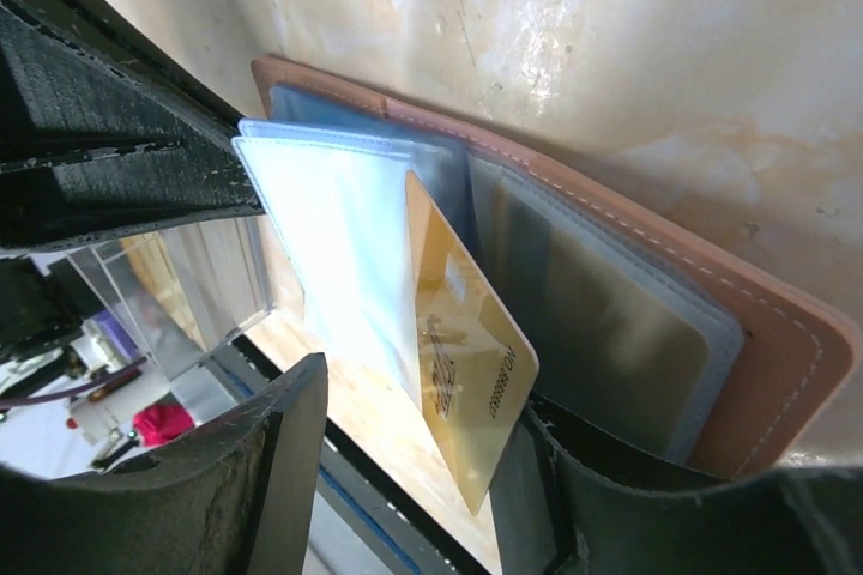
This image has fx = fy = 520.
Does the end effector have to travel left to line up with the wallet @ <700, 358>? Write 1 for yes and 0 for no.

0

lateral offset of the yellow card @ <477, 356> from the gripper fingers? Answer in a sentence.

The lateral move that lines the hand up with the yellow card @ <477, 356> is 1.7 cm right.

